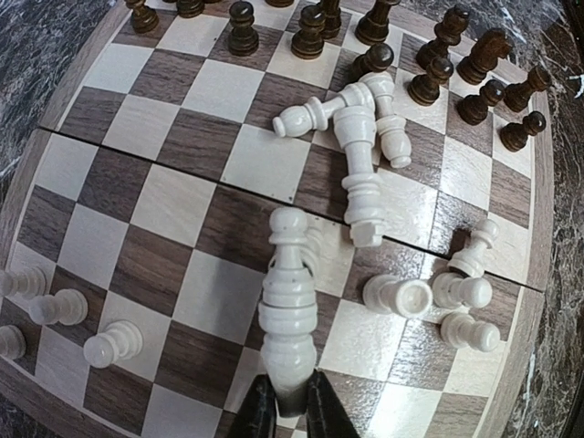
- Compare the spot at pixel (463, 94) with the spot at pixel (517, 347): which one is closer to the camera?
A: the spot at pixel (517, 347)
B: the spot at pixel (463, 94)
- A
- From the camera, how far is the spot at pixel (96, 43)?
A: 55 mm
B: 214 mm
C: 136 mm
D: 86 mm
- C
- what's the real distance the spot at pixel (440, 119) to the spot at pixel (172, 121)
A: 127 mm
B: 566 mm
C: 268 mm
D: 60 mm
- A
- Find the depth of the spot at pixel (281, 315).
A: 44 mm
B: 82 mm
C: 24 mm
- B
